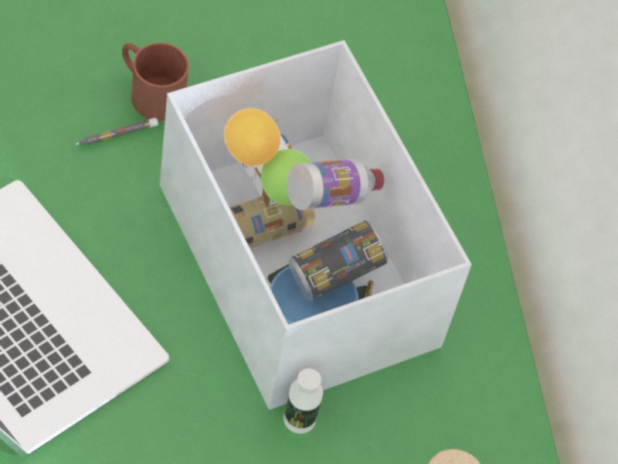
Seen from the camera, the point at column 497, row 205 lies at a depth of two hundred eighty-one centimetres.
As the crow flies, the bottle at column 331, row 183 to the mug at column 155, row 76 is forty-three centimetres.
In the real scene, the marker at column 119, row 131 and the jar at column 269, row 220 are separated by twenty-eight centimetres, point to point.
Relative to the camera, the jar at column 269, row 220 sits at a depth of two hundred fifty-seven centimetres.
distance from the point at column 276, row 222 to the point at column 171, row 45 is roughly thirty-one centimetres
